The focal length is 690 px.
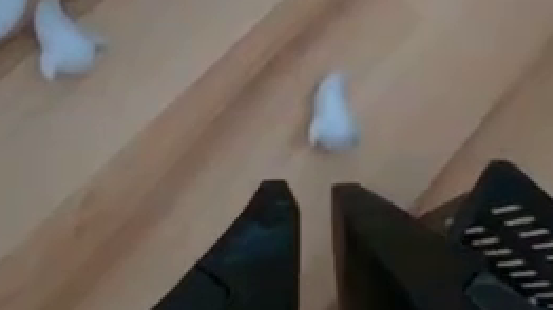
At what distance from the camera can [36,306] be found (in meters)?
0.221

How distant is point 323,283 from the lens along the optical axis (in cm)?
25.5

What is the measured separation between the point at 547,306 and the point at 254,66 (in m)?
0.150

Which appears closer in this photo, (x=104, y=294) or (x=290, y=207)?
(x=290, y=207)

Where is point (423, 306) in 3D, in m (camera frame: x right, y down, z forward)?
(0.014, 0.015, 0.068)

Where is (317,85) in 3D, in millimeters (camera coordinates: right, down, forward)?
(16, -27, 262)

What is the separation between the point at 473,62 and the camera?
0.287 meters

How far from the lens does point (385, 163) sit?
268mm

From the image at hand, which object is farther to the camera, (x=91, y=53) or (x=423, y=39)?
(x=423, y=39)

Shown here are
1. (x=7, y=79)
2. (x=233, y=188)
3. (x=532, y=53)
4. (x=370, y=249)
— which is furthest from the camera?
(x=532, y=53)

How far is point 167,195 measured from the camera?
23.8cm

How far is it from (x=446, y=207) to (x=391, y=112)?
0.161ft

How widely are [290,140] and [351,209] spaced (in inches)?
6.37

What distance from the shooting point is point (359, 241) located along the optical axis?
8.7 cm

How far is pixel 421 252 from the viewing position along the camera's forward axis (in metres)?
0.081

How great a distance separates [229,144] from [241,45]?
1.48 inches

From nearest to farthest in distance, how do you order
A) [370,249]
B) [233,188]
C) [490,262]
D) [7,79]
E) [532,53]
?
[370,249]
[7,79]
[233,188]
[490,262]
[532,53]

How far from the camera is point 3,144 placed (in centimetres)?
22.2

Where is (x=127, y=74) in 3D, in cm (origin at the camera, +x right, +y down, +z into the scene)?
(-5.2, -2.8, 23.7)

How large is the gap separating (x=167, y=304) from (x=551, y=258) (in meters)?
0.212

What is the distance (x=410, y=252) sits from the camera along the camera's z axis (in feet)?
0.265

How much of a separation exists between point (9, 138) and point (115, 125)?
0.034m
